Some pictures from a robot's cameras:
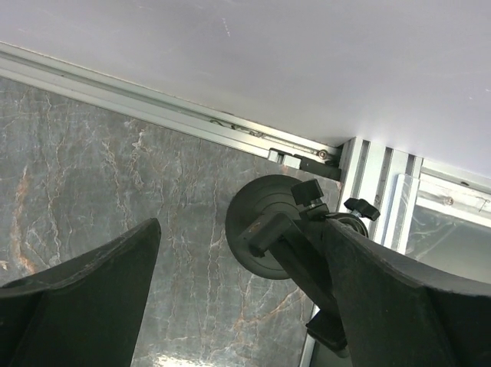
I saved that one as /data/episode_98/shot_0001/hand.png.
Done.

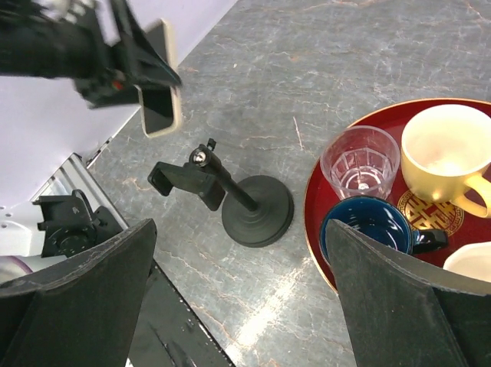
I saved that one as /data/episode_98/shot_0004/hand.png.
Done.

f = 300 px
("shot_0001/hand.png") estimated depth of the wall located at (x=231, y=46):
0.240m
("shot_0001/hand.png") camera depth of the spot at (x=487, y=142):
0.286m
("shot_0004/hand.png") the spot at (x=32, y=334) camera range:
0.063m
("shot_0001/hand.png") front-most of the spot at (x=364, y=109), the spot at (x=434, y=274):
the spot at (x=434, y=274)
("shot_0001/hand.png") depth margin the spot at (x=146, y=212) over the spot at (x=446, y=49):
0.132m
